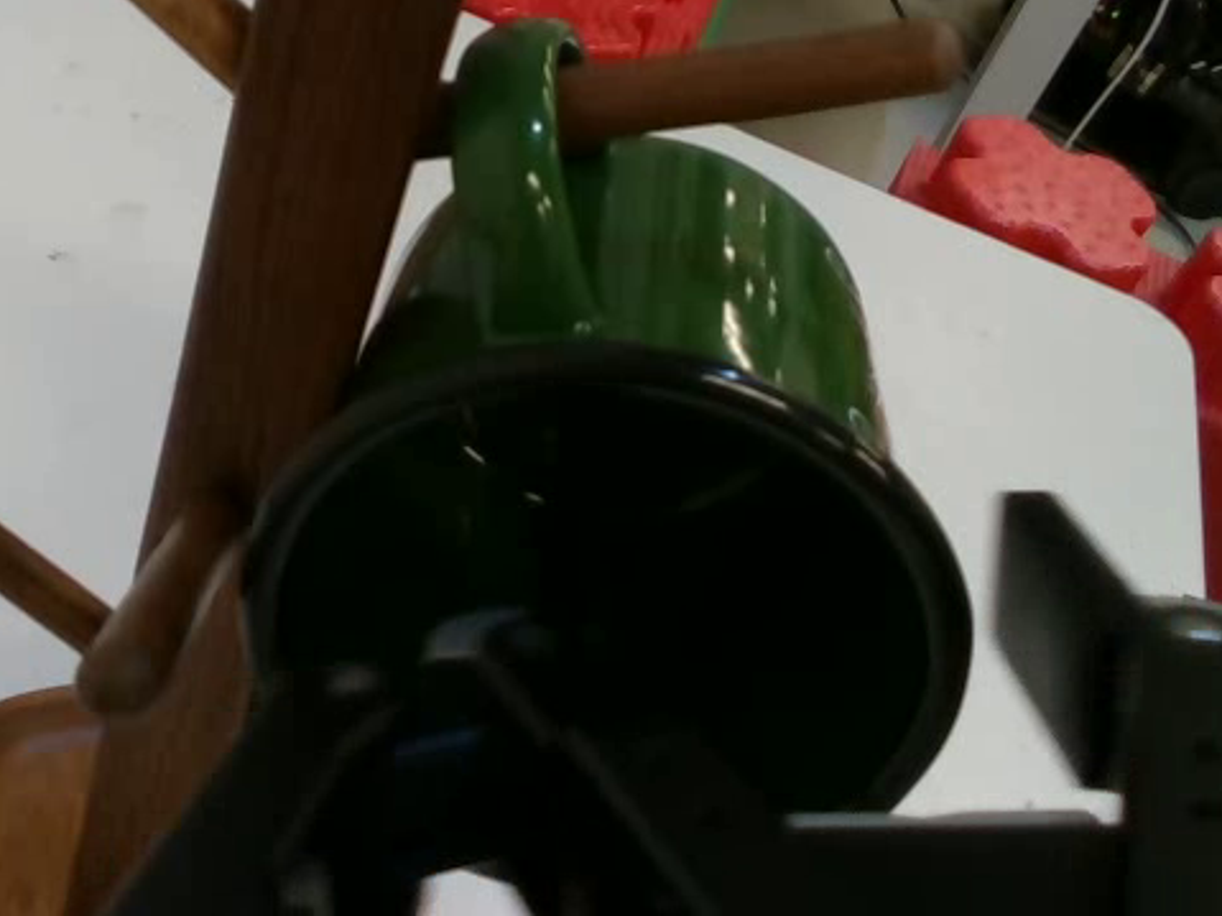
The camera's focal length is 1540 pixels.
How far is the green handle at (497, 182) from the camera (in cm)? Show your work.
True size ≈ 1.3 cm
Edge pixels: (456, 186), (565, 178)
Size in the image = √((565 - 456)² + (186 - 178)²) = 109 px
Depth = focal length · true size / size in the image = 1540 · 1.3 / 109 = 18.4 cm
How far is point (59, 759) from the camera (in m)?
0.405
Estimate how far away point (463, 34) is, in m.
0.737
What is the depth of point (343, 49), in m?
0.180
